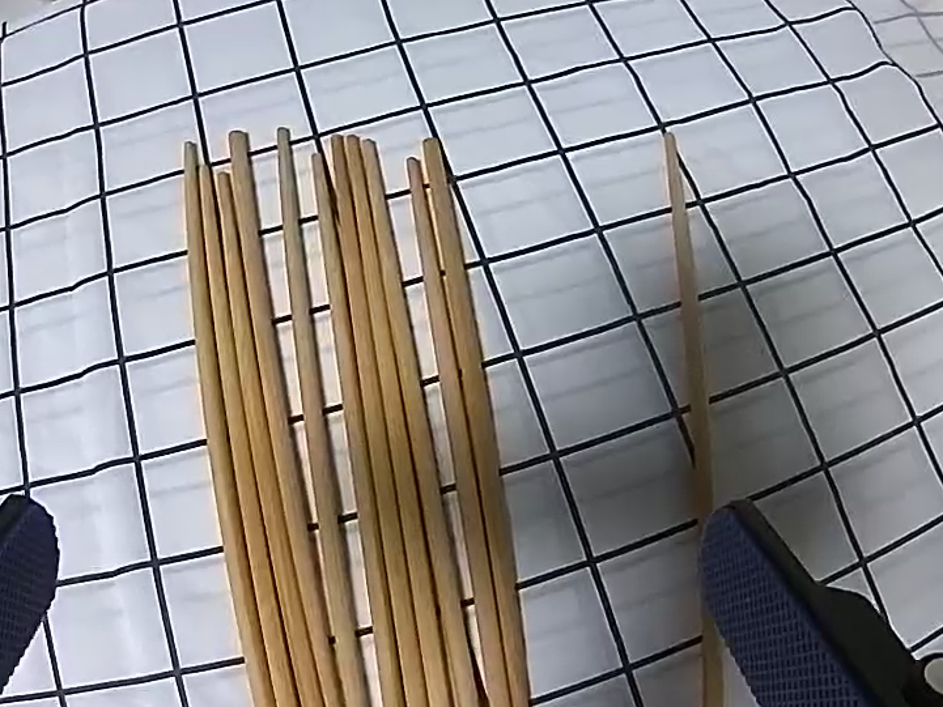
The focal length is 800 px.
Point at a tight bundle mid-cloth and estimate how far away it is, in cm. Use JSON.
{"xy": [447, 652], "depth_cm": 23.6}
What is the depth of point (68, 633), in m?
0.245
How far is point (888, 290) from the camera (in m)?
0.280
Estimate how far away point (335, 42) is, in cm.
35.4
